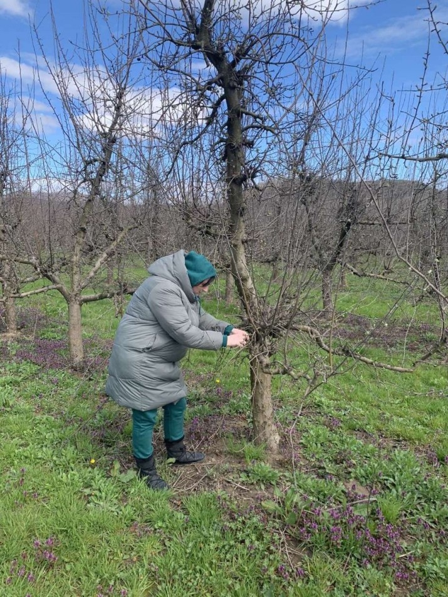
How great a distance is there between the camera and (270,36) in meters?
2.88

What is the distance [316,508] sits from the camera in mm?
2682

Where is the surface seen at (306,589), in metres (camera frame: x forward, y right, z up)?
(2.15, 0.48, -1.69)

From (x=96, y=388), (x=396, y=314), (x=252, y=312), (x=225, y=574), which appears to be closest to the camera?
(x=225, y=574)

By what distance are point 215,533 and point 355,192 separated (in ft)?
13.9

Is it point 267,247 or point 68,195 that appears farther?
point 68,195

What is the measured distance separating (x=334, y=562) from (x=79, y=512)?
70.1 inches

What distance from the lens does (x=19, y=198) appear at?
733 centimetres

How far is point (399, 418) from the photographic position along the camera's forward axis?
14.3 feet

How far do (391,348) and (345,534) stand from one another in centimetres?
516

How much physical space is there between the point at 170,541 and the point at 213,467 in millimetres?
849

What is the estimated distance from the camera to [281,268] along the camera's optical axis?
2727 millimetres

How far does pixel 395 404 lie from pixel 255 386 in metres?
2.66

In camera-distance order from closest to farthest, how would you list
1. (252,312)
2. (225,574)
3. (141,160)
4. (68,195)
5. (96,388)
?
(225,574) → (252,312) → (141,160) → (96,388) → (68,195)

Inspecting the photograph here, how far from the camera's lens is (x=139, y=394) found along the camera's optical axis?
2.84 meters

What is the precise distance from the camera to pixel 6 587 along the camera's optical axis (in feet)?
6.93

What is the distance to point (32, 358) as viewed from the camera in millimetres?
6016

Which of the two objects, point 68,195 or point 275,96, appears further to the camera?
point 68,195

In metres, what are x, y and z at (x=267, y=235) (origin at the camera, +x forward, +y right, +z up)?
(3.44, 0.40, 0.59)

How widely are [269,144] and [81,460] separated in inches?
127

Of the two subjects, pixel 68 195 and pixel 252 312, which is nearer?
pixel 252 312

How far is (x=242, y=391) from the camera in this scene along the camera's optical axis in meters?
4.84

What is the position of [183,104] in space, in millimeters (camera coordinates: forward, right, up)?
(3252, -353, 1709)
